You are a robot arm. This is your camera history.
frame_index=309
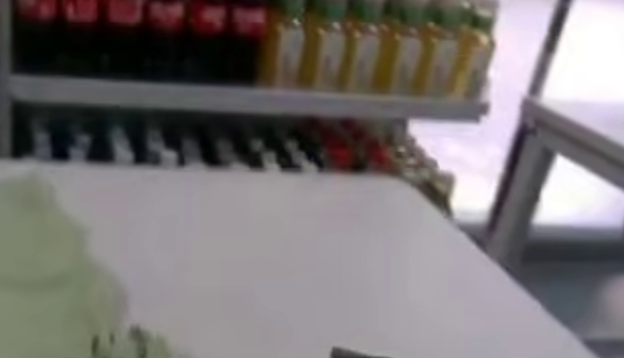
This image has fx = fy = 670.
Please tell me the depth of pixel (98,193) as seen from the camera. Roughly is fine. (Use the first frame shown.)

It's roughly 58 cm from the lens.

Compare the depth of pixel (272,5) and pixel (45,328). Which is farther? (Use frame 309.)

Pixel (272,5) sits farther back.

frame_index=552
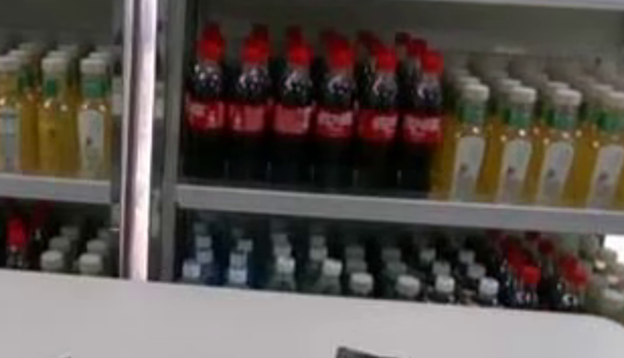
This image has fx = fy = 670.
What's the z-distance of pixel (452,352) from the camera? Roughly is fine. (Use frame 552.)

Looks like 55 cm.

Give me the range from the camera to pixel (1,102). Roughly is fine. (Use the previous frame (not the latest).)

It's 102 cm away.

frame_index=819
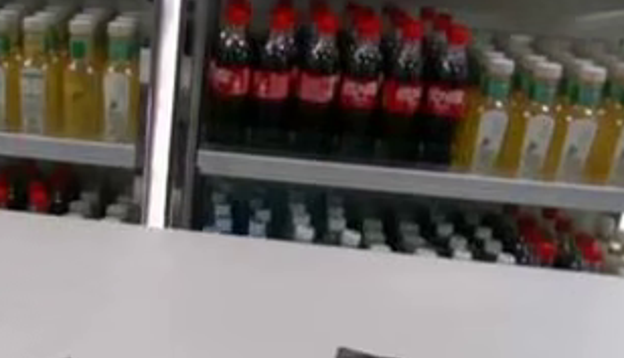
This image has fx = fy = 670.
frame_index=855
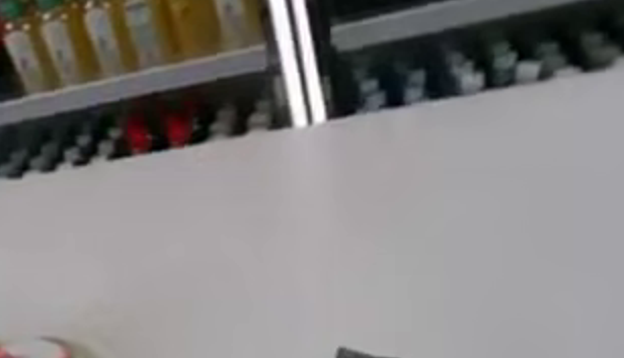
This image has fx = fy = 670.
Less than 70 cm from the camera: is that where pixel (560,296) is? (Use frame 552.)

no

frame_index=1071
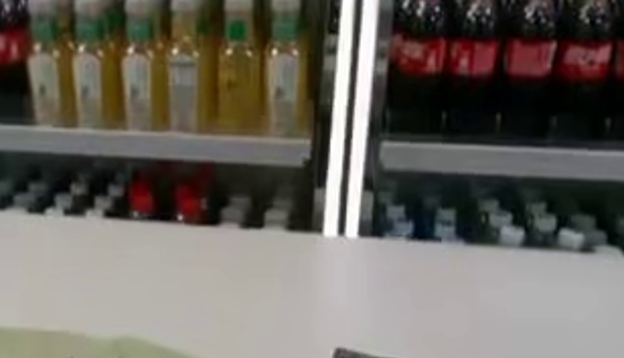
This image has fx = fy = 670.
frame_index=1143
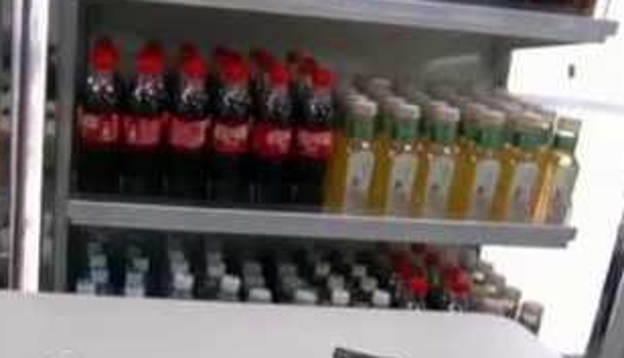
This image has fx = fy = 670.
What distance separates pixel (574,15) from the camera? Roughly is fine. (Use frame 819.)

Close to 149 cm.

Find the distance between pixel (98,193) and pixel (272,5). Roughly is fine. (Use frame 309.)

Close to 71 cm.

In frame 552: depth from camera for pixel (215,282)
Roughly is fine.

Around 120 cm.

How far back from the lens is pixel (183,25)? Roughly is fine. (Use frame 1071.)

97 cm.

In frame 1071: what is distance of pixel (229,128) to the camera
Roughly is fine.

100 cm, roughly.

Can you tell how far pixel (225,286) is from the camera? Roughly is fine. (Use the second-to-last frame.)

About 39 cm.

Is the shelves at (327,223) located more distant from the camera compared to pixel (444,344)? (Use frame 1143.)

yes

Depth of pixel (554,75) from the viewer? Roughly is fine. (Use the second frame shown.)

132 cm, roughly.

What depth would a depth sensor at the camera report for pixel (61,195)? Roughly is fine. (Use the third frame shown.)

122 cm, roughly.

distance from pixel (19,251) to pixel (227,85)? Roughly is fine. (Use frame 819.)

63 cm or so.

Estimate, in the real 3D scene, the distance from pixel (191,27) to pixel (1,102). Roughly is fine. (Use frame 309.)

Estimated: 34 cm.

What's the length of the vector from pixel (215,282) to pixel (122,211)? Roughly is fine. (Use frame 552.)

Estimated: 27 cm.

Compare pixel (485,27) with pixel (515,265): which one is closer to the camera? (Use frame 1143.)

Pixel (485,27) is closer.

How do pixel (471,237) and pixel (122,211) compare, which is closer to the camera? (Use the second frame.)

Pixel (122,211).

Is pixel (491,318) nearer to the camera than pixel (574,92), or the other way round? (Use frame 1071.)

The nearer one is pixel (491,318).

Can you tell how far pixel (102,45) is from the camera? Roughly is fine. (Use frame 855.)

Around 108 cm.

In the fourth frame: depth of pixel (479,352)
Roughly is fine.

Close to 32 cm.

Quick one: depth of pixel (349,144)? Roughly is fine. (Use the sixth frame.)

That's 115 cm.

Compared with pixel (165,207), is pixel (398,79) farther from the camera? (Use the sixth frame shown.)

yes

